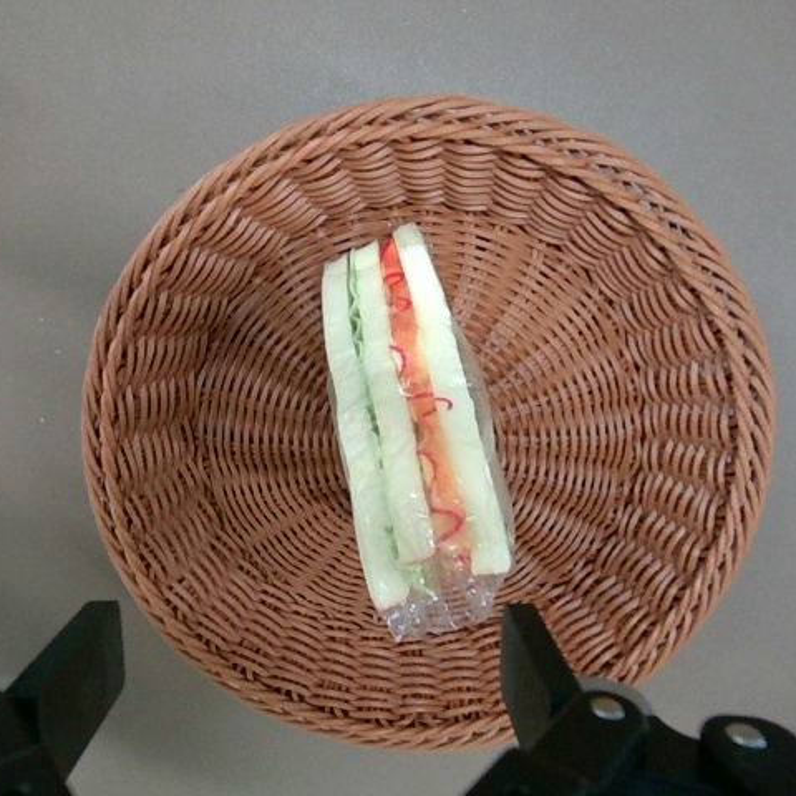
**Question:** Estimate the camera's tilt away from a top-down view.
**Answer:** 14 deg

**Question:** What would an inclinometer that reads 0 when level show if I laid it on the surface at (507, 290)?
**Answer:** 6 deg

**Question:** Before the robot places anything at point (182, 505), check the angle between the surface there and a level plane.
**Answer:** 59 deg

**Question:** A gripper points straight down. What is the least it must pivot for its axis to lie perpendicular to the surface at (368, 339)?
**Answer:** 51 deg

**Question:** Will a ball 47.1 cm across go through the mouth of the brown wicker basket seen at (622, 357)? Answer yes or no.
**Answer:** no

